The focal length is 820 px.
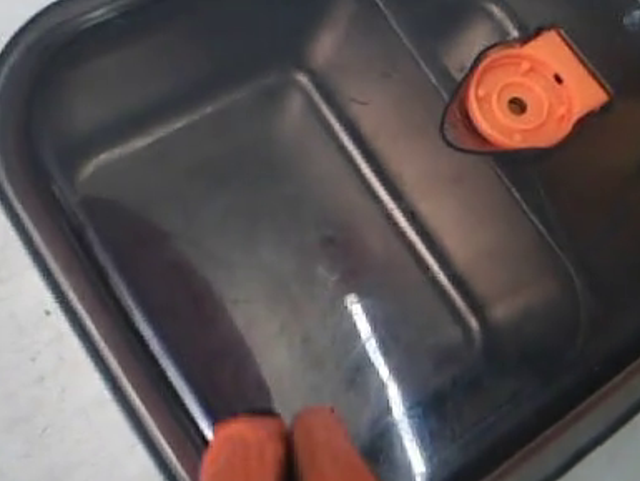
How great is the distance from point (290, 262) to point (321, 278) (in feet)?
0.04

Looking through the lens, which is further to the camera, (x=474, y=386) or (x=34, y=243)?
(x=474, y=386)

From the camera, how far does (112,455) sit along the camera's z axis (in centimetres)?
22.7

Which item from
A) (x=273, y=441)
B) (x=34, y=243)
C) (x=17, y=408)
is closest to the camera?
(x=273, y=441)

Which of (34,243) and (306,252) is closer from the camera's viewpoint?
(34,243)

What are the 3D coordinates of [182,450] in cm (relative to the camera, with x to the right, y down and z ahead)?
(-2.9, 4.4, 17.0)

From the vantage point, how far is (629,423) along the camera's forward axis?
284 mm

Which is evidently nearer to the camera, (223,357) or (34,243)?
(34,243)

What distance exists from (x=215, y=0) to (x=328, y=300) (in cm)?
9.6

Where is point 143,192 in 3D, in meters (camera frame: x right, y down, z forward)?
(-0.054, -0.015, 0.250)

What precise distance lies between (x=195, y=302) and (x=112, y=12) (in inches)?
3.37

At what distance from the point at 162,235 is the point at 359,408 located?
0.08 meters

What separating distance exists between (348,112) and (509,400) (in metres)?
0.11

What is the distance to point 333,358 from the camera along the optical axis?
252 mm

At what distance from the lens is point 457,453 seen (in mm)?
250

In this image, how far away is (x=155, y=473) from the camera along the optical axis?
9.01 inches

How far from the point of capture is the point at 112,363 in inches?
6.84

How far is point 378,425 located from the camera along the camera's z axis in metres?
0.25

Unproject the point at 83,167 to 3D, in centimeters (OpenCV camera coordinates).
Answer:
(-7.1, -2.2, 24.5)

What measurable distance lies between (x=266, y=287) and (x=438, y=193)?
0.225 feet

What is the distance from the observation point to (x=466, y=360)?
0.26m

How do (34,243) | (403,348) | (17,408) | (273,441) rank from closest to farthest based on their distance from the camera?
(273,441) < (34,243) < (17,408) < (403,348)

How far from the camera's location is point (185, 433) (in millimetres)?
172
